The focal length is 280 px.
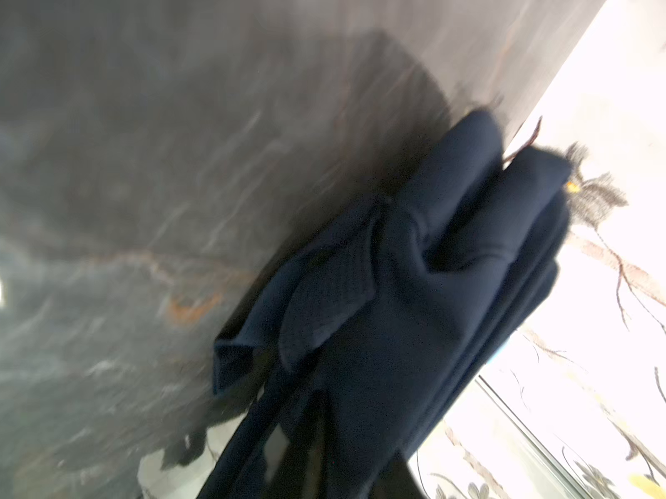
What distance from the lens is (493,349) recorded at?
0.10 metres

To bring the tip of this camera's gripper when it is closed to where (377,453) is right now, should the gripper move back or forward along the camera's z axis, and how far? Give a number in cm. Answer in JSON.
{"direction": "back", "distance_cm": 2.4}

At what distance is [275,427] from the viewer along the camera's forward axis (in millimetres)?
107

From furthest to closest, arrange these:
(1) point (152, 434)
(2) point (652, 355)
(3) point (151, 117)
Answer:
(2) point (652, 355) → (1) point (152, 434) → (3) point (151, 117)

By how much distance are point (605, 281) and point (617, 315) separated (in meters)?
0.06

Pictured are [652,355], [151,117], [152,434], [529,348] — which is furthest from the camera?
[529,348]

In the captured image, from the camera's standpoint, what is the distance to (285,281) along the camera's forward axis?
9.9 cm

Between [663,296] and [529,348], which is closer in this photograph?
[663,296]

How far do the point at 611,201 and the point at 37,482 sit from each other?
44.9cm

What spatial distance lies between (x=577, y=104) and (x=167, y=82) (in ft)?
1.14

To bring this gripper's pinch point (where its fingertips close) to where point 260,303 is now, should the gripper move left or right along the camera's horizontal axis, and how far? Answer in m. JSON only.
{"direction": "left", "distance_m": 0.027}

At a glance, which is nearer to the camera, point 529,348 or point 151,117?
point 151,117

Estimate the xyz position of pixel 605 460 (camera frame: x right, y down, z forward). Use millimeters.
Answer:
(601, 437, 610)

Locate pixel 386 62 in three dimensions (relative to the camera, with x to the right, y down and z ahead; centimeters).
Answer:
(1.2, -4.1, 6.4)

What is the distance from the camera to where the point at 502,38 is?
0.09m

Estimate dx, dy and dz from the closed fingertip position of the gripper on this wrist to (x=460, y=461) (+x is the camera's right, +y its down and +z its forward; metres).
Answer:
(0.384, 0.550, 0.745)

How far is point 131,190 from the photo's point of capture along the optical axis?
0.05 meters

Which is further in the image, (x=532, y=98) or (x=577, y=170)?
(x=577, y=170)

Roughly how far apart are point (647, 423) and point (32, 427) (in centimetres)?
73.1

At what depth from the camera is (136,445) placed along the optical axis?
12.6 centimetres

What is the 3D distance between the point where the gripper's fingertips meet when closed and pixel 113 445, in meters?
0.09

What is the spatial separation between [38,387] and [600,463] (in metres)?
0.98

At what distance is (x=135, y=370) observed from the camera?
0.08 metres

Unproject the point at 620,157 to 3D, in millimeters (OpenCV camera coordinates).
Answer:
(271, -81, 258)

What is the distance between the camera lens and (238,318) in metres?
0.11

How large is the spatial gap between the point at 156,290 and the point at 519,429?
42.86 inches

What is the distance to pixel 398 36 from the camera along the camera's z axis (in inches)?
2.43
